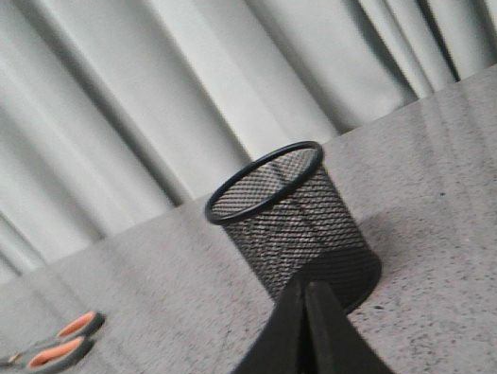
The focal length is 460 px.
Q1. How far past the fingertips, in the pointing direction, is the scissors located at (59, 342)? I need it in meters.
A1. 0.29 m ahead.

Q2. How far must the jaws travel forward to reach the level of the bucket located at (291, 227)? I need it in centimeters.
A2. Still 15 cm.

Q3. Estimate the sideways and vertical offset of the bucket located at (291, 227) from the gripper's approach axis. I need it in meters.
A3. It's 0.01 m left and 0.04 m down.

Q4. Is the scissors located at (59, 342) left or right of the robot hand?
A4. Should be left.

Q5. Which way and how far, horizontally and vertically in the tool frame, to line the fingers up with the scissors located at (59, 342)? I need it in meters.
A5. It's 0.24 m left and 0.23 m down.

